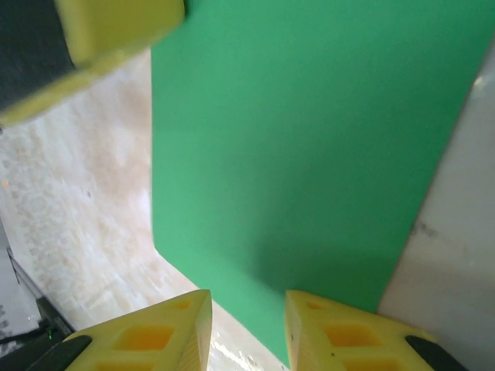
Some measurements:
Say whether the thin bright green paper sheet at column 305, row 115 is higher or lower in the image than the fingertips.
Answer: Higher.
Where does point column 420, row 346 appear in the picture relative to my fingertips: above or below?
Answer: Below.
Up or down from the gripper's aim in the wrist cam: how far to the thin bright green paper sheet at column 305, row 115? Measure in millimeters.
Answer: 57 millimetres up.
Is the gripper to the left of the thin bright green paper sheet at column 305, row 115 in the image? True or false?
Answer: True.
